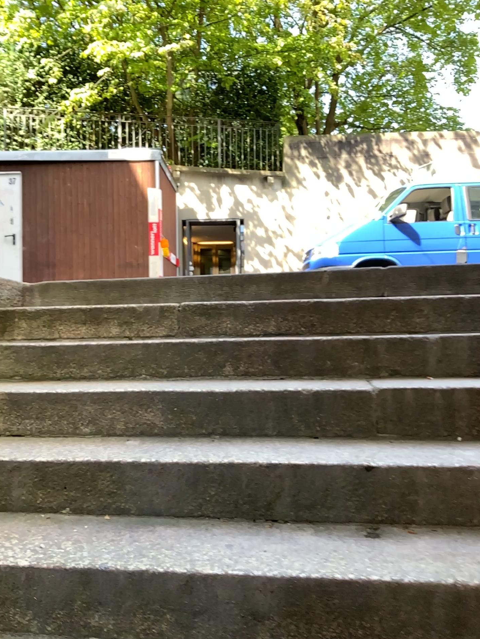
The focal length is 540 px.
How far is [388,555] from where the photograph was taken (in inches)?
50.2

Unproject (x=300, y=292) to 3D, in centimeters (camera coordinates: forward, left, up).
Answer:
(274, -31, 14)

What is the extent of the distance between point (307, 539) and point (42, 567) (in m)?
0.65

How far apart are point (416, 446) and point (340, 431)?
0.25 m

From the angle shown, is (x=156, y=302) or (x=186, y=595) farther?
(x=156, y=302)

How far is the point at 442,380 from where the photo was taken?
1867mm

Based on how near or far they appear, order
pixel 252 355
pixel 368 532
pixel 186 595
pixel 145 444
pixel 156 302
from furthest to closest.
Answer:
pixel 156 302 > pixel 252 355 > pixel 145 444 > pixel 368 532 > pixel 186 595

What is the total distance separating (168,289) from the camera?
2795 millimetres

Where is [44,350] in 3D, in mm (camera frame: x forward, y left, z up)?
(2374, 854, -136)

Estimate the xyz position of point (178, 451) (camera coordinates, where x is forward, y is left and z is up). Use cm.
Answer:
(172, 19, -42)

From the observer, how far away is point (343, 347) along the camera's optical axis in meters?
2.17

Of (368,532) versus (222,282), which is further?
(222,282)

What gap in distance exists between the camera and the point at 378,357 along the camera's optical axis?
6.98ft

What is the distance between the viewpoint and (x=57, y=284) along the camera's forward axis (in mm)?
2897

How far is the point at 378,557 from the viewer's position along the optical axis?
126cm

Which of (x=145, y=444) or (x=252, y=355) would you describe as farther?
(x=252, y=355)

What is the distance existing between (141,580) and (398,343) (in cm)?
134

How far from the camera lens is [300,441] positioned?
5.82 feet

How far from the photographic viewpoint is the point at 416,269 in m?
2.67

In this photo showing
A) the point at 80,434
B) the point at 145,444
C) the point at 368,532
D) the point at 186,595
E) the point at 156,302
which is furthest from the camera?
the point at 156,302

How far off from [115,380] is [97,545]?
0.87m

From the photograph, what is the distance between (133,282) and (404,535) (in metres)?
1.91

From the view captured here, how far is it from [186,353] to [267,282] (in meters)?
0.75
